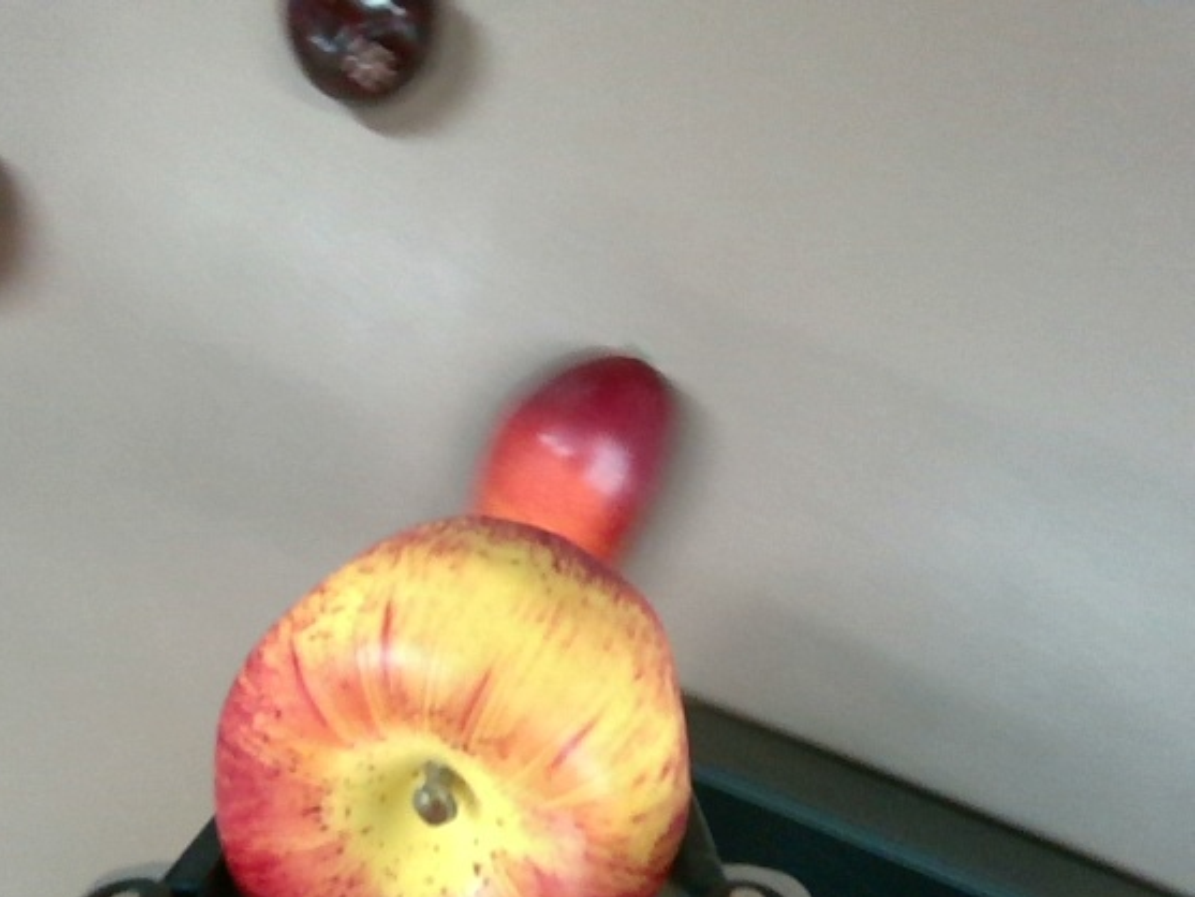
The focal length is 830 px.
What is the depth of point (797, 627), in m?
0.346
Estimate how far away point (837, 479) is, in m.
0.337
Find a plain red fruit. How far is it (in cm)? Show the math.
Position in the image: (573, 466)
Endpoints: (505, 416), (660, 473)
Size in pixels = sqrt((660 - 505)^2 + (473 - 416)^2) = 165 px
Physical size ≈ 6.1 cm
Depth = focal length * physical size / size in pixels = 830 * 6.1 / 165 = 30.7 cm
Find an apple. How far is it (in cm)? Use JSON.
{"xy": [453, 767], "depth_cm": 11.2}
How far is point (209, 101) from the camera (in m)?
0.368
